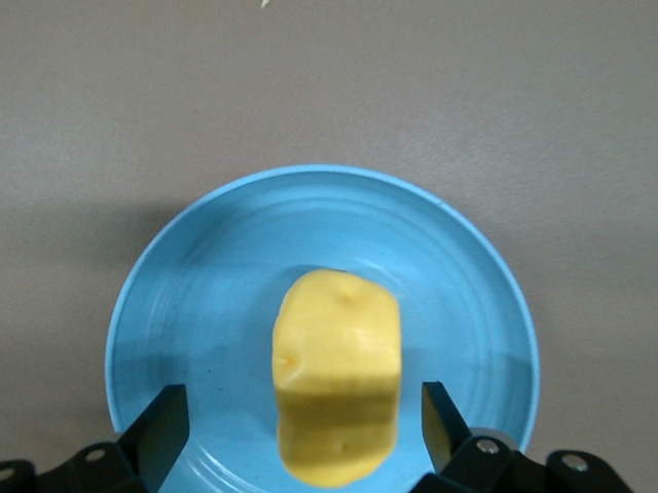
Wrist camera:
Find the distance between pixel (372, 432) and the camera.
It's about 0.165 m away.
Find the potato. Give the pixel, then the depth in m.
(334, 381), 0.160 m
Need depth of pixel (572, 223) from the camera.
Maybe 0.192 m.
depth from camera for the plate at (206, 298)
Roughly 0.192 m from the viewpoint.
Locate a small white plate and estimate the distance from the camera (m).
I don't see a small white plate.
